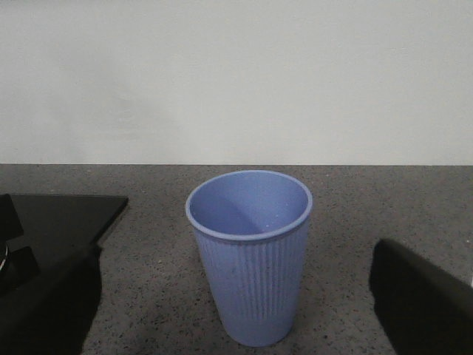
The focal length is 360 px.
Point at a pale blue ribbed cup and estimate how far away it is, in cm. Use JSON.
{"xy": [248, 214], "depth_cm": 27.5}
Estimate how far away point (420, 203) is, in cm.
40.4
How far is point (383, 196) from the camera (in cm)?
41.9
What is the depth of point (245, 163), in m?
0.528
